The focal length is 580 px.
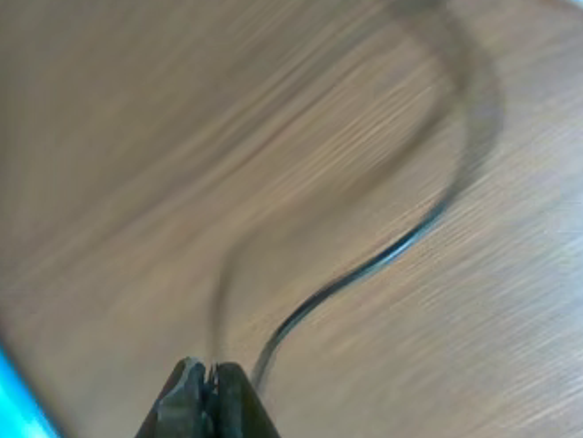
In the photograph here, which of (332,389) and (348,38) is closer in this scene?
(348,38)

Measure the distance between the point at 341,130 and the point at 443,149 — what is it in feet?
0.160

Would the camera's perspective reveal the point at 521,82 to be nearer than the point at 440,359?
Yes

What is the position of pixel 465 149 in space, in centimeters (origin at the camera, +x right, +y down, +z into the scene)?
(8.0, -3.3, 28.0)

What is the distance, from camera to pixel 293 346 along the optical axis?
304 mm

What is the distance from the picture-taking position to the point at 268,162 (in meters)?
0.292

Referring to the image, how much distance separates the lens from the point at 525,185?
0.915ft

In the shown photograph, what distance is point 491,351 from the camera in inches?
11.46

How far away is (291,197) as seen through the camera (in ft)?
0.963

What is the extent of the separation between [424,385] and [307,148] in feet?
0.424

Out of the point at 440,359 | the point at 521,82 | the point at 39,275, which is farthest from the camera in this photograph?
the point at 39,275

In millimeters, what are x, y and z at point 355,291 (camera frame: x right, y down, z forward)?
(30, 36, 296)

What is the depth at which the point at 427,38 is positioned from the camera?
0.904 ft

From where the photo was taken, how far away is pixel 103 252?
0.311 metres

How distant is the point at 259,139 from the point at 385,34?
0.079 m

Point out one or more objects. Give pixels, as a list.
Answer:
- cable (433, 217)

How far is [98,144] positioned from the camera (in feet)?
0.995

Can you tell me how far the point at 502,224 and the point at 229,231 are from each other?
13.1 centimetres
